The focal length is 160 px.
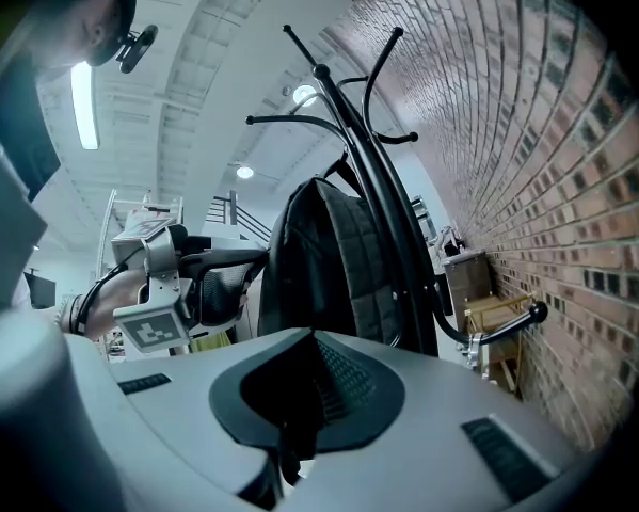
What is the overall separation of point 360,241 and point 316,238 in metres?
0.056

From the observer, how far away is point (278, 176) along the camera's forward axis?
5.458 meters

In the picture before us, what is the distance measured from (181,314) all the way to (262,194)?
19.969 feet

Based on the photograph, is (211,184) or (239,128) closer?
(239,128)

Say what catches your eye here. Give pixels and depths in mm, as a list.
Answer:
- black coat rack (372, 160): 214 mm
- bag (333, 258): 203 mm

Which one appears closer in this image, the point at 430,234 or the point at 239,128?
the point at 239,128

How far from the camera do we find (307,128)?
3.964 m

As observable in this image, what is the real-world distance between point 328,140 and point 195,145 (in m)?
4.493

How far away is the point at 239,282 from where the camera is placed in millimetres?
200

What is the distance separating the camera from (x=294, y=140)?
4229 millimetres

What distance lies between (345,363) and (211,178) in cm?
215.8

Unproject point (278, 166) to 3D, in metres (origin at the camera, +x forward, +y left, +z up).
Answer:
(5.080, 1.410, 3.115)

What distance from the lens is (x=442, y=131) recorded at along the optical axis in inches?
38.67

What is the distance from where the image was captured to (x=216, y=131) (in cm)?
105.3

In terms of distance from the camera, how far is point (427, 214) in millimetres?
4183

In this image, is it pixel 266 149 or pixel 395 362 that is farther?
pixel 266 149

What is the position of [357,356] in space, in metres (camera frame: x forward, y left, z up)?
(0.076, -0.020, -0.053)

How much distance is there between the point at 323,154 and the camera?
4.918 metres
